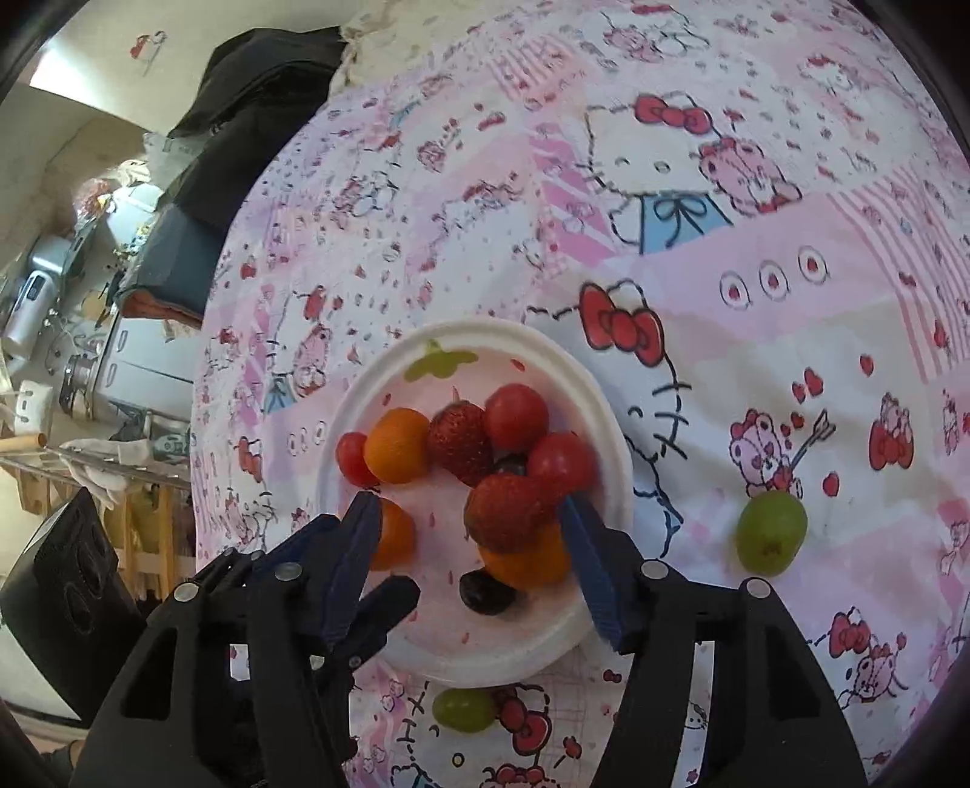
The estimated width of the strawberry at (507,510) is 3.5 cm.
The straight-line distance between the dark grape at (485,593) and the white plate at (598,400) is 10.4 cm.
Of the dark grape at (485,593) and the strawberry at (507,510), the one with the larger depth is the dark grape.
